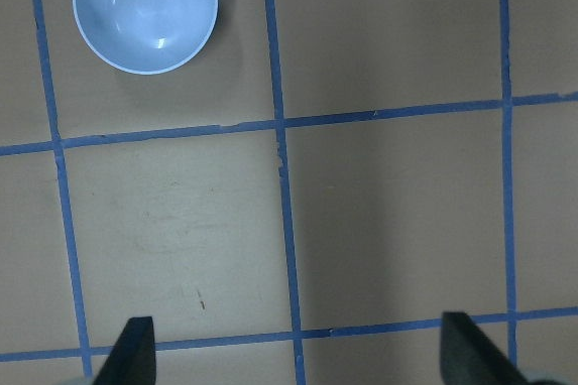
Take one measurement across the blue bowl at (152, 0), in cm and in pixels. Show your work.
True span ≈ 13.4 cm
Edges: (73, 0), (217, 0)
Apparent span = 217 − 73 = 144 px
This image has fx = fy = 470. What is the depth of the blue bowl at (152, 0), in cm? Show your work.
Distance from the camera = focal length × true span ÷ apparent span = 470 × 13.4 ÷ 144 = 43.7 cm
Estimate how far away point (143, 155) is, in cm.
50.8
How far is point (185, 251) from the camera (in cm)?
52.0
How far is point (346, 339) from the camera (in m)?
0.529
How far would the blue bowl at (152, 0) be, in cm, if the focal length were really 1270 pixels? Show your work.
Distance from the camera = focal length × true span ÷ apparent span = 1270 × 13.4 ÷ 144 = 118.2 cm
